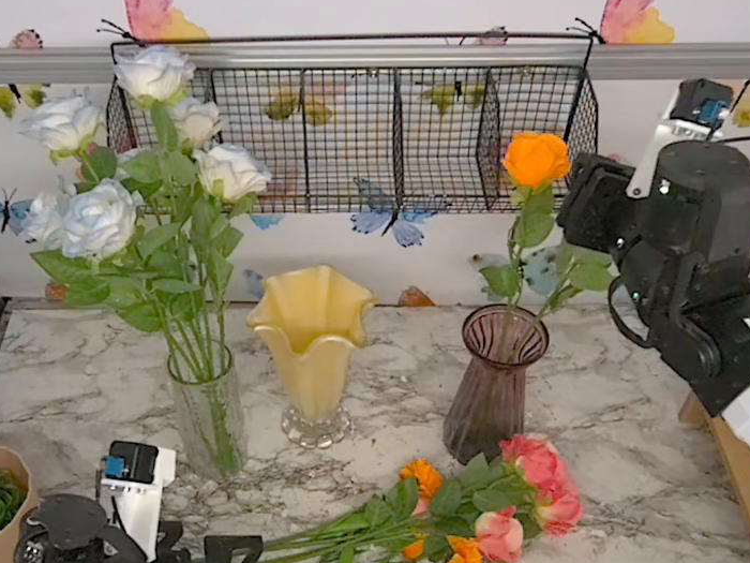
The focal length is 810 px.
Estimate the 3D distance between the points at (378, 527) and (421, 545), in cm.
5.4
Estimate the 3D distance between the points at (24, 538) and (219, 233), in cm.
39.8
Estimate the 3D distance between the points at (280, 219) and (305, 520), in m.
0.434
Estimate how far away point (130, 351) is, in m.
1.182
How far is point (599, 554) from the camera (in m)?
0.973
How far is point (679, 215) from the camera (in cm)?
52.3
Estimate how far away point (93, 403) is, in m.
1.120
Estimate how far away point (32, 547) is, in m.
0.517
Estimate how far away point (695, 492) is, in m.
1.026
